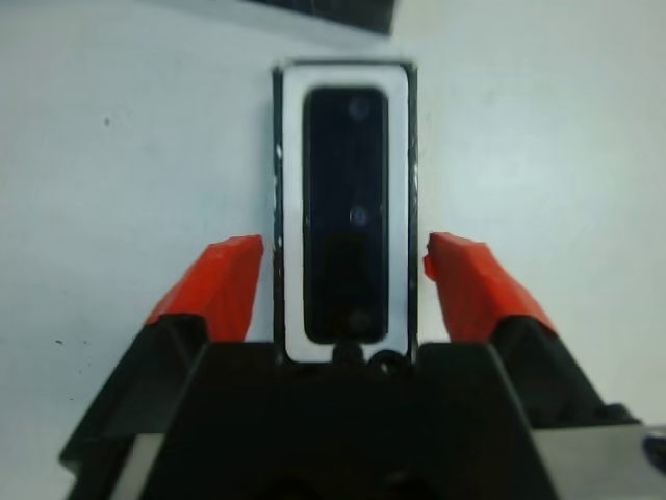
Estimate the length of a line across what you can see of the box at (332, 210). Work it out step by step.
Physical size ≈ 4.8 cm
Opposite edges: (277, 211), (416, 210)
Size in the image = √((416 - 277)² + (211 - 210)²) = 139 px
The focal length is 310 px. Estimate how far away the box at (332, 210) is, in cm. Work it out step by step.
Depth = focal length · physical size / size in the image = 310 · 4.8 / 139 = 10.7 cm
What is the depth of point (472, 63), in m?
0.127
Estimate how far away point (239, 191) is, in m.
0.129
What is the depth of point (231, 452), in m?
0.044
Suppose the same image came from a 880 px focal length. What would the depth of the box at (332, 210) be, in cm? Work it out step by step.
Depth = focal length · physical size / size in the image = 880 · 4.8 / 139 = 30.4 cm
